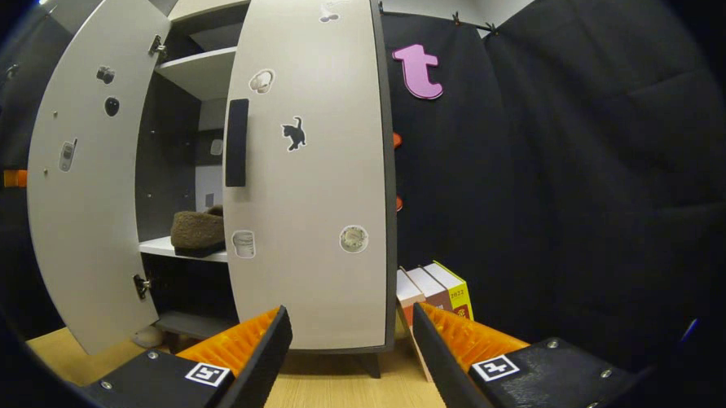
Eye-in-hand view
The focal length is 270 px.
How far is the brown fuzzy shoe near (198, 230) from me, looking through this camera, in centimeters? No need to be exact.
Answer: Approximately 38 cm.
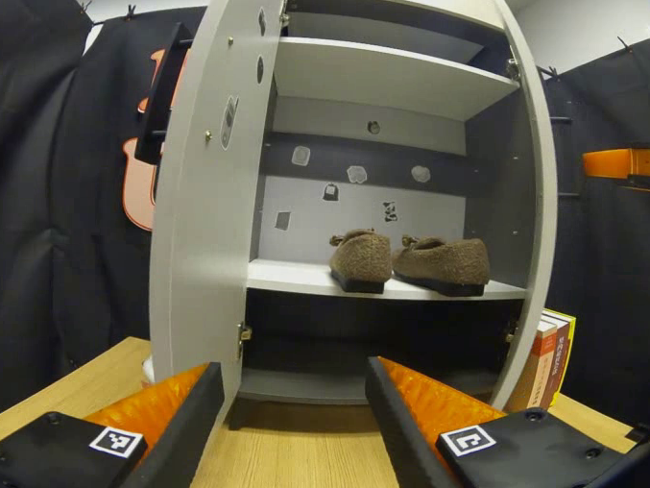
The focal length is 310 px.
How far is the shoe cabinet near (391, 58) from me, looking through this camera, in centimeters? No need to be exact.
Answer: Approximately 47 cm.
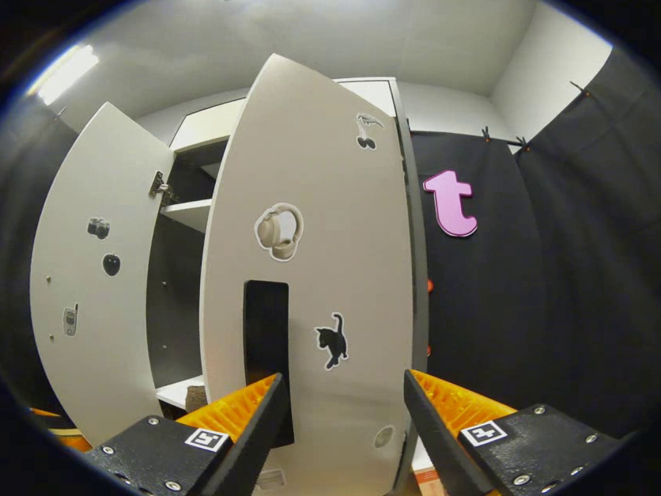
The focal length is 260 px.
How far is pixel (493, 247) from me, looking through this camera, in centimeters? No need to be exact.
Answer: Approximately 72 cm.
